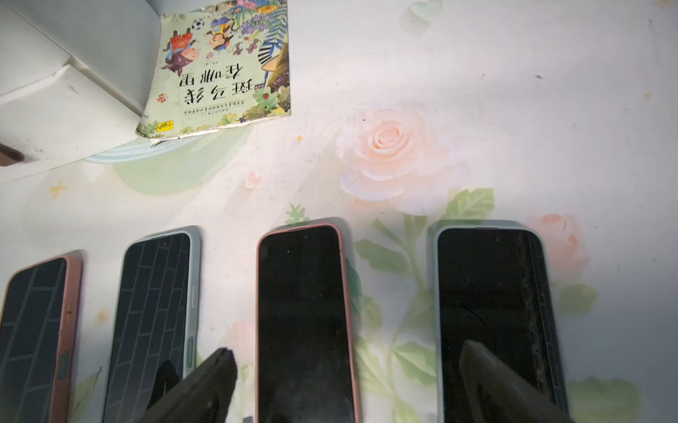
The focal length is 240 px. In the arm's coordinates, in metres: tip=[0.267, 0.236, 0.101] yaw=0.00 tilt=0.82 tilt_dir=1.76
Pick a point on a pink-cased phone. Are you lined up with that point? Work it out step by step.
Pink-cased phone: pixel (297, 228)
Spot straight below the gripper: (367, 333)
Gap right in the picture ~ -0.057 m
Gap up in the picture ~ 0.077 m
Picture right, in the arm's axes = (cos(yaw), sin(yaw)) = (cos(0.00), sin(0.00)) = (1.000, 0.000)
Picture up, in the arm's axes = (-sin(yaw), cos(yaw)) = (0.000, 1.000)
Move = gap right * picture right + gap up * picture up = -0.057 * (1.000, 0.000) + 0.077 * (0.000, 1.000) = (-0.057, 0.077) m
Target = tip + move = (0.267, 0.236) + (-0.057, 0.077) = (0.210, 0.313) m
Length of the move = sqrt((-0.057)**2 + 0.077**2) = 0.096 m
Lined up (within 0.02 m)? 0.096 >= 0.02, so no
